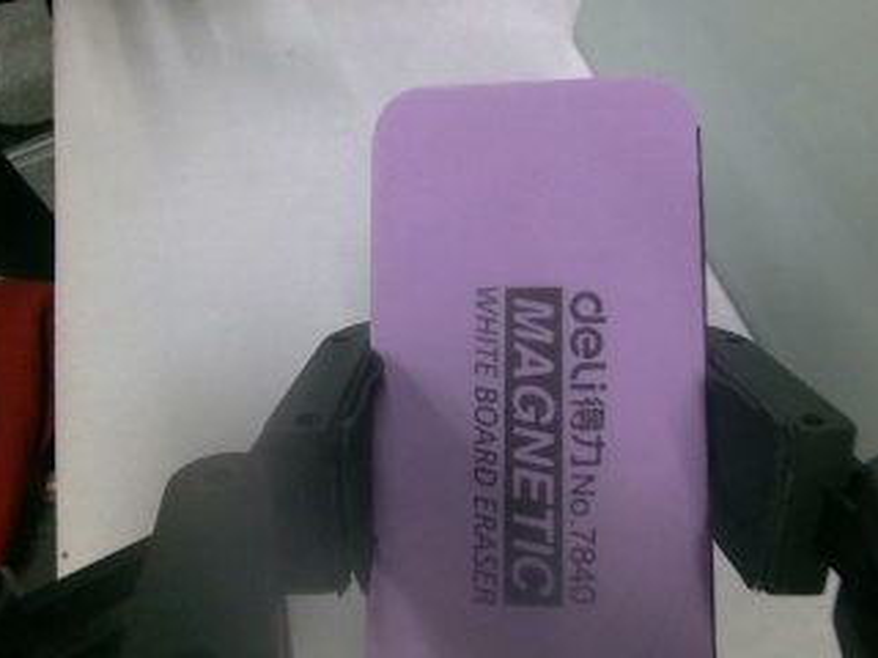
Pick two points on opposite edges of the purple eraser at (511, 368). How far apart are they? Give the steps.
Physical size ~ 4.6 cm
Edge pixels: (388, 368), (703, 368)
Size in pixels = 703 - 388 = 315 px
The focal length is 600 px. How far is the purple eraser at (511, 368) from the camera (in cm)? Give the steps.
Depth = focal length * physical size / size in pixels = 600 * 4.6 / 315 = 8.8 cm
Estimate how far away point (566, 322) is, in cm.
8.7
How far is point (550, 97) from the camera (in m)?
0.090
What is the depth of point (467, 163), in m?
0.090
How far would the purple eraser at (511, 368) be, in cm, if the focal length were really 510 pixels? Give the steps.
Depth = focal length * physical size / size in pixels = 510 * 4.6 / 315 = 7.4 cm
